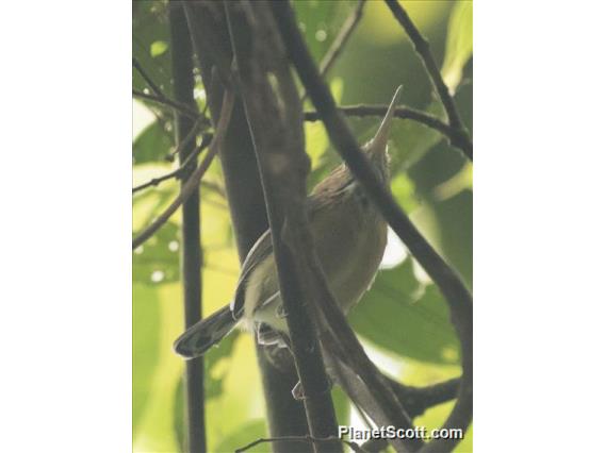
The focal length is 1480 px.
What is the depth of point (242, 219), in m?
0.645
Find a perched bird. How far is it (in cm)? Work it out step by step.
Location: (334, 248)
Opposite edges: (183, 356), (401, 90)
Span in the image = sqrt((401 - 183)^2 + (356 - 90)^2) = 344 px
Physical span: about 14.8 cm
Distance = focal length * physical span / span in the image = 1480 * 14.8 / 344 = 63.7 cm
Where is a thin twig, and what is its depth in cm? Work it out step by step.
Location: (407, 115)
Opposite edges: (305, 113), (469, 138)
Span in the image = sqrt((469 - 305)^2 + (138 - 113)^2) = 166 px
Physical span: about 7.3 cm
Distance = focal length * physical span / span in the image = 1480 * 7.3 / 166 = 65.1 cm
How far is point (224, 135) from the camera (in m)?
0.635
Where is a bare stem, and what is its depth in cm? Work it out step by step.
Location: (194, 175)
Opposite edges: (135, 248), (232, 94)
Span in the image = sqrt((232 - 135)^2 + (248 - 94)^2) = 182 px
Physical span: about 7.7 cm
Distance = focal length * physical span / span in the image = 1480 * 7.7 / 182 = 62.6 cm
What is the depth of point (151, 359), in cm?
64.9
